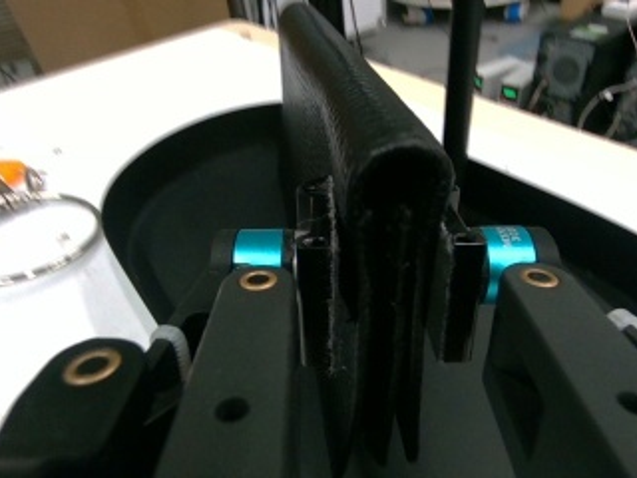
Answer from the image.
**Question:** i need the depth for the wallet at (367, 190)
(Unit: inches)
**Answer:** 3.3 inches

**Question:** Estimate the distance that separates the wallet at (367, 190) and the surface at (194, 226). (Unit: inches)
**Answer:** 6.9 inches

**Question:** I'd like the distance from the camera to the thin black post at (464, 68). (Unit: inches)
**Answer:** 6.4 inches

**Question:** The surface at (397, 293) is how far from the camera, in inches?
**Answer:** 3.5 inches

